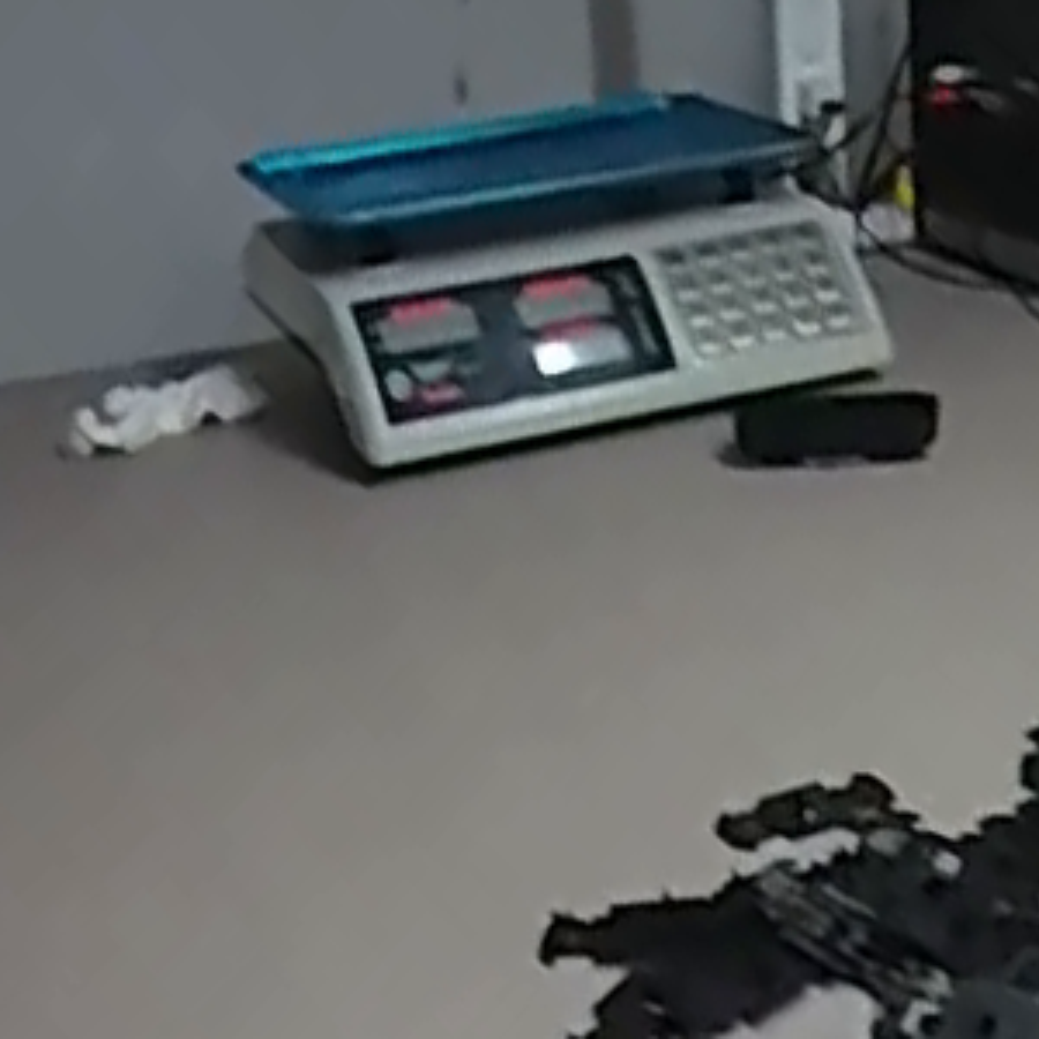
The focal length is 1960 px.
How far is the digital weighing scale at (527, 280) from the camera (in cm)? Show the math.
Endpoints: (273, 322), (835, 210)
Physical size ≈ 37.0 cm
Size in the image = √((835 − 273)² + (322 − 210)²) = 573 px
Depth = focal length × physical size ÷ size in the image = 1960 × 37.0 ÷ 573 = 126.6 cm
